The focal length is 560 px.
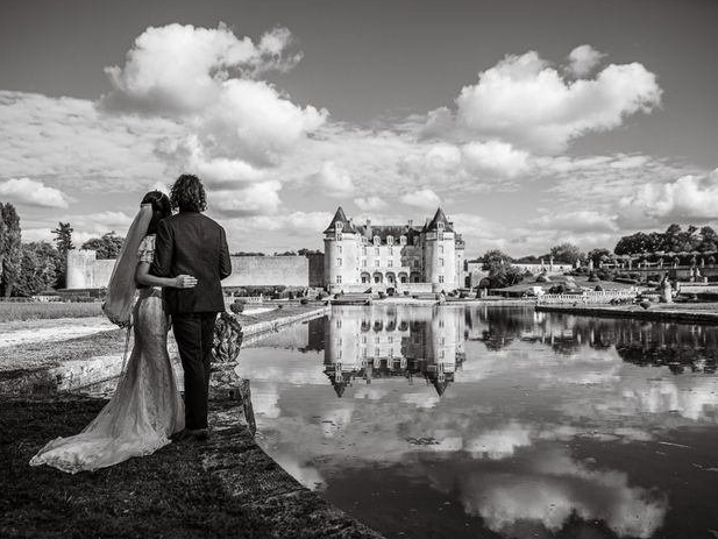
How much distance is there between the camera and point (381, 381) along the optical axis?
9.11 meters

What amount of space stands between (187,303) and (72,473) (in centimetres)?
134

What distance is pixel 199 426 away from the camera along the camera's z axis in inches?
175

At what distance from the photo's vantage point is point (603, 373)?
396 inches

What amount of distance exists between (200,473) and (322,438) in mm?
2233

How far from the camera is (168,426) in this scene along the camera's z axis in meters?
4.45

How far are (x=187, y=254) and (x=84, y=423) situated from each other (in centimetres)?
207

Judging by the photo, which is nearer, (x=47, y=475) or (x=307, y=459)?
(x=47, y=475)

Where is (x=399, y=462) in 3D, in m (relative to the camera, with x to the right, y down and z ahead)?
(0.35, 1.68, 4.91)

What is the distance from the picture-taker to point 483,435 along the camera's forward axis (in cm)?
575

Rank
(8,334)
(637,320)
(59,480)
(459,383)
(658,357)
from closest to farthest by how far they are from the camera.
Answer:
(59,480), (459,383), (658,357), (8,334), (637,320)

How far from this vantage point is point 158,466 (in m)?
3.77

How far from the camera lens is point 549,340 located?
659 inches

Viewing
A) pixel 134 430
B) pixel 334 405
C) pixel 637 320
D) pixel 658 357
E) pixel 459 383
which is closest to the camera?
pixel 134 430

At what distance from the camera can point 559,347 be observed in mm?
14726

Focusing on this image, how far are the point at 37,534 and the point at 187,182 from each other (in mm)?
2648

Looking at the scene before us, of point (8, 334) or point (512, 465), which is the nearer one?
point (512, 465)

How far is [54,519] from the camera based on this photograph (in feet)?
9.42

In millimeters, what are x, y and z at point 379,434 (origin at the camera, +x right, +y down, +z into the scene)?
(217, 1710, 5836)

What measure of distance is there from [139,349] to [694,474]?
15.0ft

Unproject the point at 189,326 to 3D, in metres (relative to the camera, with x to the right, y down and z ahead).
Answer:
(-1.30, 0.44, 4.31)

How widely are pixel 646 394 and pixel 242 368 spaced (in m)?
6.94

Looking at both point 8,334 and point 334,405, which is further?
point 8,334
